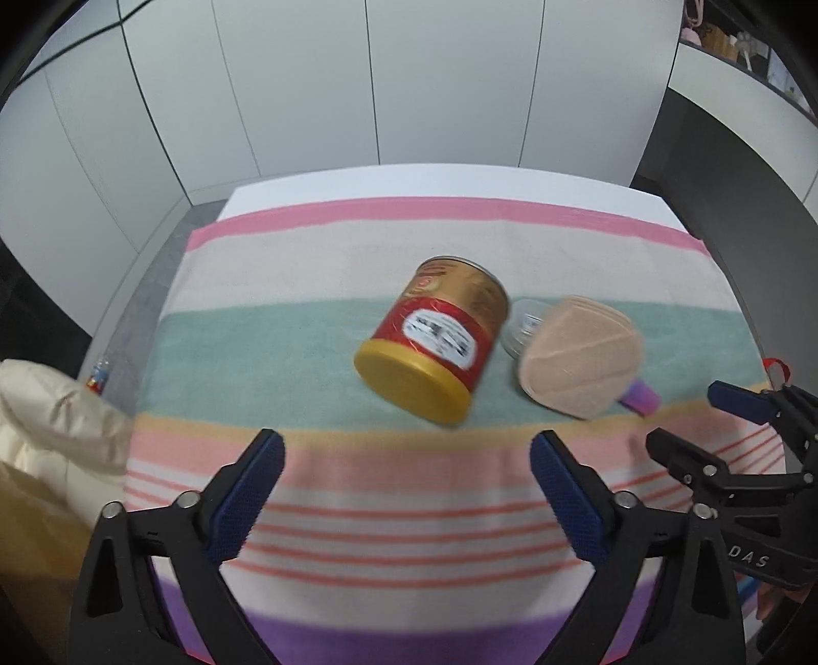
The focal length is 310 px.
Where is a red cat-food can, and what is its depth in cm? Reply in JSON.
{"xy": [424, 358], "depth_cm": 11.7}
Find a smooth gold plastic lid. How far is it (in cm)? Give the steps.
Pixel: (399, 372)
Endpoints: (357, 351), (467, 410)
Size in the image = sqrt((467 - 357)^2 + (410 - 351)^2) = 125 px
Real size: about 5.2 cm
Distance from the camera = focal length * real size / size in the image = 310 * 5.2 / 125 = 12.9 cm
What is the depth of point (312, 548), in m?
0.13
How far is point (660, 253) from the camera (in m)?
0.23
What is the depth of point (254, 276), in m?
0.21
